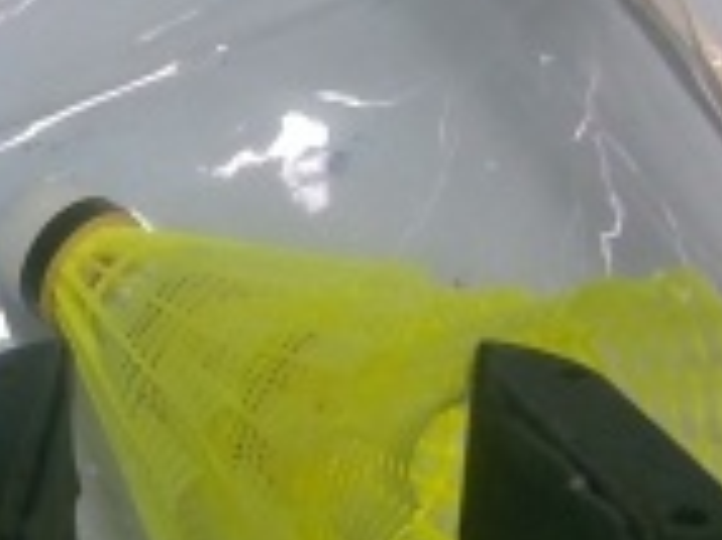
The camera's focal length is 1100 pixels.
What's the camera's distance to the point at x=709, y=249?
about 24.4 centimeters
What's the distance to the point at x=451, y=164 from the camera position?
about 24.2 centimeters
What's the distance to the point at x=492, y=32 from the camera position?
about 25.7 centimeters
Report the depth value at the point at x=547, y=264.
about 23.7 centimeters
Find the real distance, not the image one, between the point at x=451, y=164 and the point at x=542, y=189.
about 2.0 centimeters
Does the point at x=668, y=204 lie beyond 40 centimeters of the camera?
no
